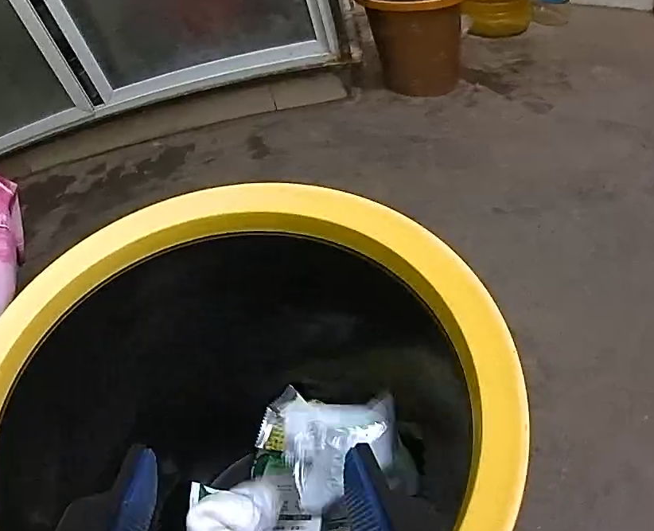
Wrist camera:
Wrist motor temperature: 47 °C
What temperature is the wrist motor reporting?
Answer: The wrist motor is reporting 47 °C.
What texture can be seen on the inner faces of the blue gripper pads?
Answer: Fine parallel ridges
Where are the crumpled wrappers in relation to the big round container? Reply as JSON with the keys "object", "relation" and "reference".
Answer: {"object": "crumpled wrappers", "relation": "in", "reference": "big round container"}
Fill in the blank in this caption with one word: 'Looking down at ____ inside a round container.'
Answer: Trash
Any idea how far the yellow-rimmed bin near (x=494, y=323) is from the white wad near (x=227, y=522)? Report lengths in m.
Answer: Roughly 0.226m.
